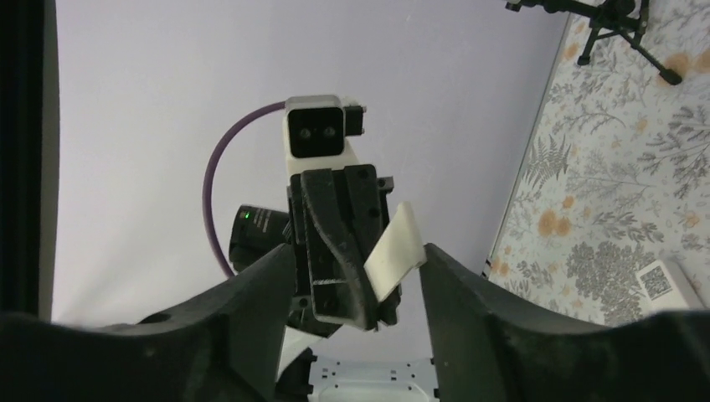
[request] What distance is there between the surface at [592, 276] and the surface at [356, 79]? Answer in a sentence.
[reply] The segment joining the surface at [592, 276] and the surface at [356, 79] has a length of 53.2 centimetres.
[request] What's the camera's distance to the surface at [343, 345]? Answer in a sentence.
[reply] Looking through the camera, the surface at [343, 345] is about 89.4 centimetres away.
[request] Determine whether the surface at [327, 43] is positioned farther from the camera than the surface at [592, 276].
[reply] yes
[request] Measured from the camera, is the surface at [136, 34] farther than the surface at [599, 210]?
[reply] yes
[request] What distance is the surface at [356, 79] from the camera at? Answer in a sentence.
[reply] Relative to the camera, the surface at [356, 79] sits at a depth of 72.9 centimetres.
